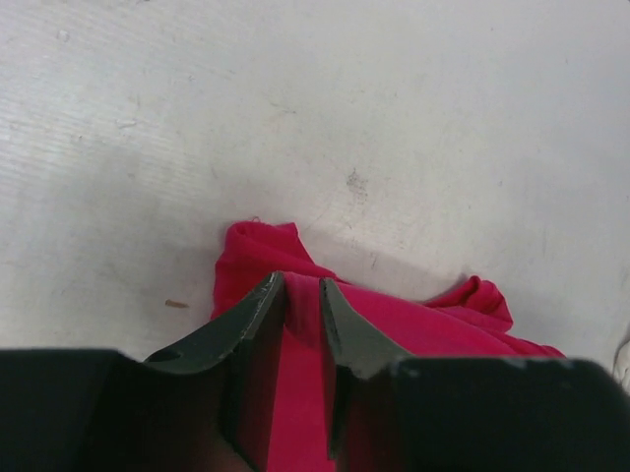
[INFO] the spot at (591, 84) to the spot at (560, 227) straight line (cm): 13.6
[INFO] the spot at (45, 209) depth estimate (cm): 17.2
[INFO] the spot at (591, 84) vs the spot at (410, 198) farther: spot at (591, 84)
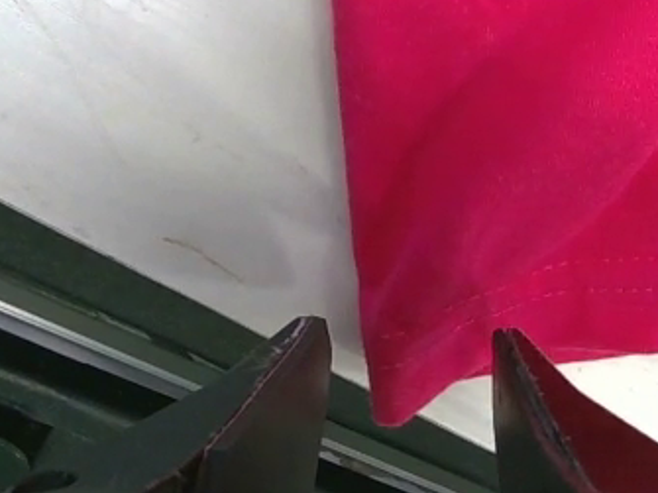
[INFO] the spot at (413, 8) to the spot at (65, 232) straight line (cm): 7.6
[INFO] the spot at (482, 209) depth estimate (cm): 13.7
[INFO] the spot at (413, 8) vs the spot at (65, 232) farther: spot at (65, 232)
